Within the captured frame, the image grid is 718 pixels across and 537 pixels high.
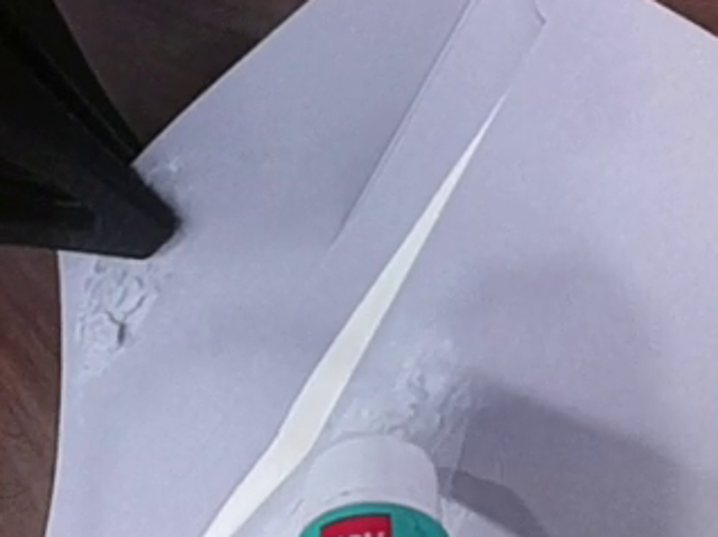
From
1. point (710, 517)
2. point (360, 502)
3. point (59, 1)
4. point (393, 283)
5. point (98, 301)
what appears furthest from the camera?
point (59, 1)

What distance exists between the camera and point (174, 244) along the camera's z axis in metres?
0.18

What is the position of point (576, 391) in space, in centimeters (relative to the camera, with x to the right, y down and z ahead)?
(4.3, 2.5, 14.8)

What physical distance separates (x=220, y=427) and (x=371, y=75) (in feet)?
0.29

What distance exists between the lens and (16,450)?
0.685 feet

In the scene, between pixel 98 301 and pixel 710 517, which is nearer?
pixel 710 517

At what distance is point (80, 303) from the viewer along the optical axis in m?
0.20

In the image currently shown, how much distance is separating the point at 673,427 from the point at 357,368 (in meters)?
0.07

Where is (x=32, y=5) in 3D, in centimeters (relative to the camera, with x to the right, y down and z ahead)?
(-6.6, -5.3, 13.9)

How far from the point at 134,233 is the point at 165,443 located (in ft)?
0.18

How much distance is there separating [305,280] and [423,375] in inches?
1.34

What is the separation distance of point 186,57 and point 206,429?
0.329 feet

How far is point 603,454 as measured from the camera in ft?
0.47

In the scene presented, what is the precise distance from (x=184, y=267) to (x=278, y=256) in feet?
0.09

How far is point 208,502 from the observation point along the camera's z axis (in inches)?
6.89

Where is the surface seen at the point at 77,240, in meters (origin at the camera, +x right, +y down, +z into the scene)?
(-0.064, -0.006, 0.166)

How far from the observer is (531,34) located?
0.16 meters

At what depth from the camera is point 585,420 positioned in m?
0.15

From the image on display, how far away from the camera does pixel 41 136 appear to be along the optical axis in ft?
0.45

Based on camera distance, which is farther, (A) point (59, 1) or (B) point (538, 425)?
(A) point (59, 1)

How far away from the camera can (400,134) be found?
0.17 m

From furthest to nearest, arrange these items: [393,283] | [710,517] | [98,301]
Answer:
1. [98,301]
2. [393,283]
3. [710,517]
